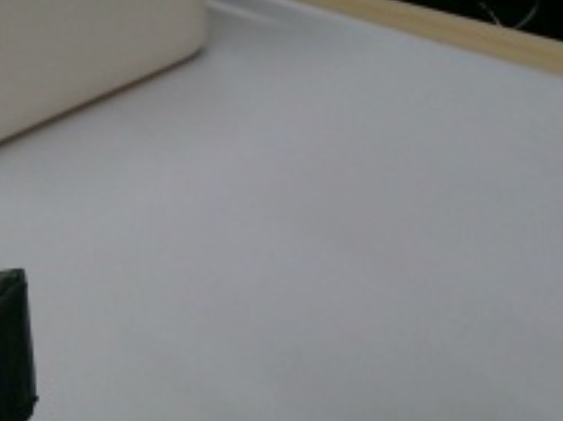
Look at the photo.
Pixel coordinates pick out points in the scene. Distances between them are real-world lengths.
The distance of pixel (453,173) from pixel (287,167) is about 3.3 inches.
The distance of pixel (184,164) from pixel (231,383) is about 5.9 inches.
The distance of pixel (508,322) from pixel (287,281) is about 3.5 inches.
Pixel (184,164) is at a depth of 13.0 inches.
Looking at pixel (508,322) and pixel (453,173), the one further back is pixel (453,173).
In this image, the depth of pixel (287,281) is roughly 10.1 inches.
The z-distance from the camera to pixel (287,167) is 12.7 inches.
